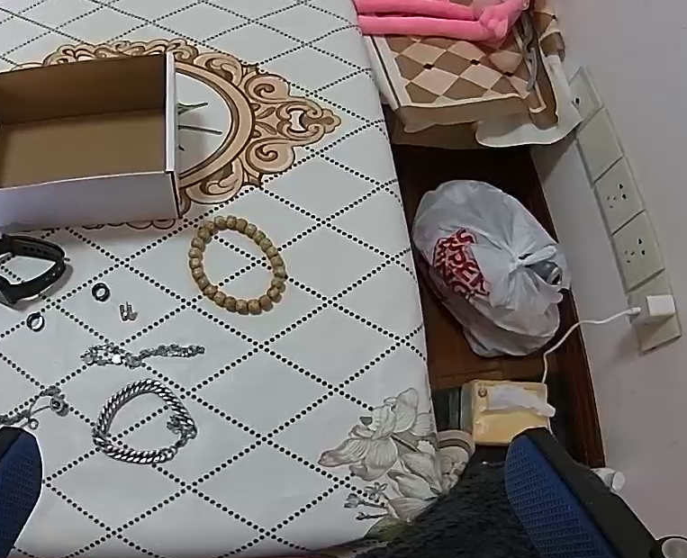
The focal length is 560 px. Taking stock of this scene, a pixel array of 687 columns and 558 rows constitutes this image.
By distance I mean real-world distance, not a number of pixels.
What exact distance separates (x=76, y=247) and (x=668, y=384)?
727 mm

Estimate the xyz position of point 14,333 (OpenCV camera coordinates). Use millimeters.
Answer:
(-247, 42, 366)

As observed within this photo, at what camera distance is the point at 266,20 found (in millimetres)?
526

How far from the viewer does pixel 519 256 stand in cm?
78.7

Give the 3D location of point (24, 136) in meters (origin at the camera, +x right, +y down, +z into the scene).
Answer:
(-0.281, -0.129, 0.425)

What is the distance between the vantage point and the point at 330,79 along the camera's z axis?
50.7 centimetres

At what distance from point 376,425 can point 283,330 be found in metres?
0.10

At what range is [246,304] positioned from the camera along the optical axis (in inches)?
15.93

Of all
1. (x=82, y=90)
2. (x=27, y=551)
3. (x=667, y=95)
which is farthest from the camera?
(x=667, y=95)

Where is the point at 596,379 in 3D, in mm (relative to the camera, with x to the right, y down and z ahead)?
(412, 160, 824)

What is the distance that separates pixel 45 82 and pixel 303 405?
1.109 ft

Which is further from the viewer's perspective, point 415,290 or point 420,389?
point 415,290

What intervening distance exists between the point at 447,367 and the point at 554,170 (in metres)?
0.39

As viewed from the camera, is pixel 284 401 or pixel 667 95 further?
pixel 667 95

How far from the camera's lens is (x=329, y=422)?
15.31 inches

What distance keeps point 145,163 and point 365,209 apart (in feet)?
0.62

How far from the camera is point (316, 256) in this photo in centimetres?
43.5

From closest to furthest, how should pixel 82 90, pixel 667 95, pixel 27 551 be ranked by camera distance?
pixel 27 551 < pixel 82 90 < pixel 667 95

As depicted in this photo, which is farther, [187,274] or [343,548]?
[187,274]

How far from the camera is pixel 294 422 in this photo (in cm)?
38.4

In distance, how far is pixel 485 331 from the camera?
2.767 feet

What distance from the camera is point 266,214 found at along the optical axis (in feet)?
1.45

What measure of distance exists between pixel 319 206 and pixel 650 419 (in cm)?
58.3
